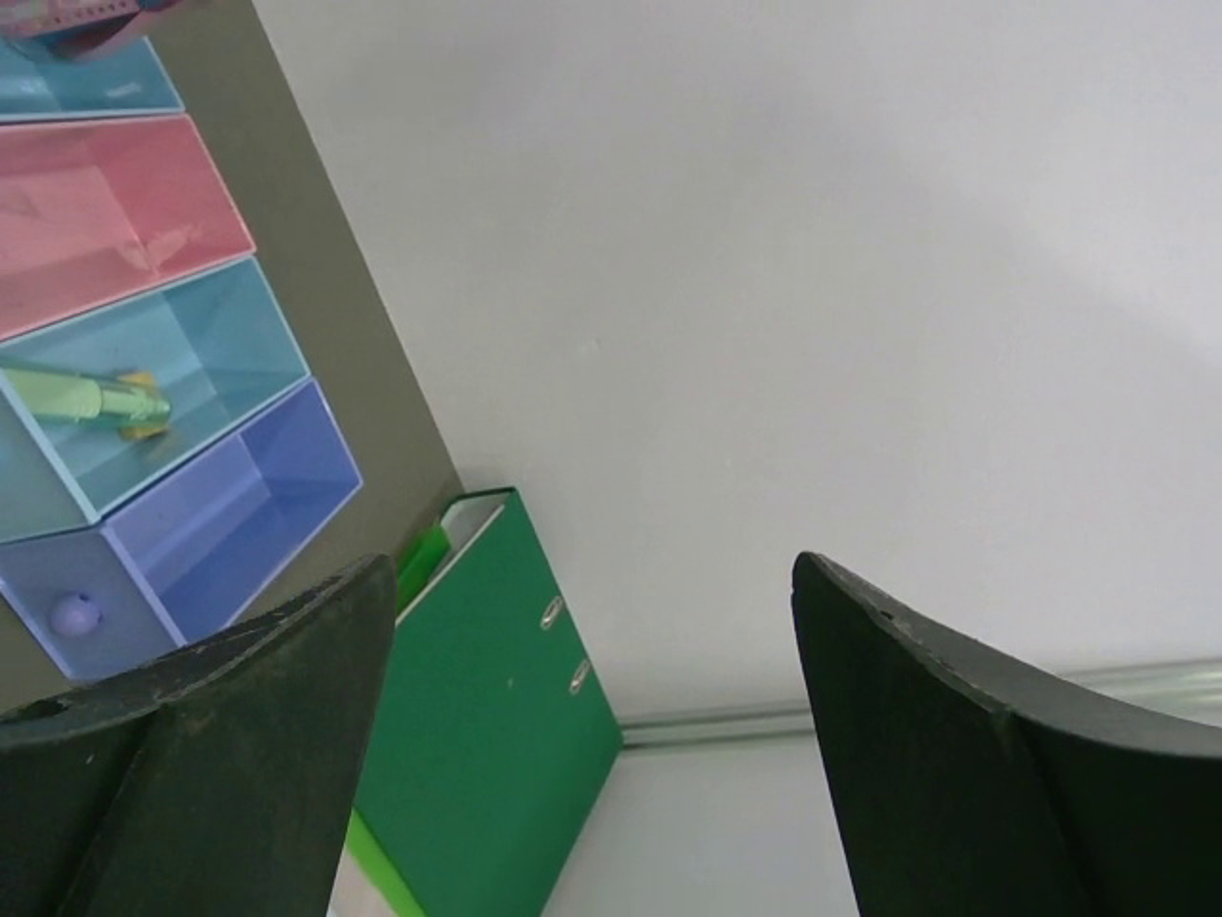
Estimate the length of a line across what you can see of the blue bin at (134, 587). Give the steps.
Actual size: about 18.1 cm
Opposite edges: (32, 631), (351, 459)
Size in the image = sqrt((351 - 32)^2 + (631 - 459)^2) = 362 px
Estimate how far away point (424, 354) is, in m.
0.67
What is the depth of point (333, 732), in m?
0.11
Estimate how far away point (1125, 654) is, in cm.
66.3
